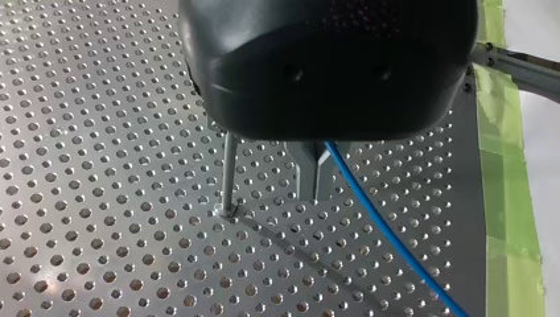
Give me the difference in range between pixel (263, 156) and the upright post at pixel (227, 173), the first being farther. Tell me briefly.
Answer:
by 8.4 cm
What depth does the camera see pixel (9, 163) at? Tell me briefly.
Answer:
32.5 cm or so.
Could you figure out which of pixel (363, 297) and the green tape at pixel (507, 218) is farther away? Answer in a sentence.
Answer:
The green tape at pixel (507, 218) sits farther back.
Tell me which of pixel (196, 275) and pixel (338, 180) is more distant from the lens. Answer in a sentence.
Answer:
Pixel (338, 180) is deeper.
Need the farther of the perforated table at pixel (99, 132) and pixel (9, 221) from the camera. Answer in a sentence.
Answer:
That's the perforated table at pixel (99, 132).
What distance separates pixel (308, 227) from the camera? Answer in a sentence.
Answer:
I'd say 33.6 cm.
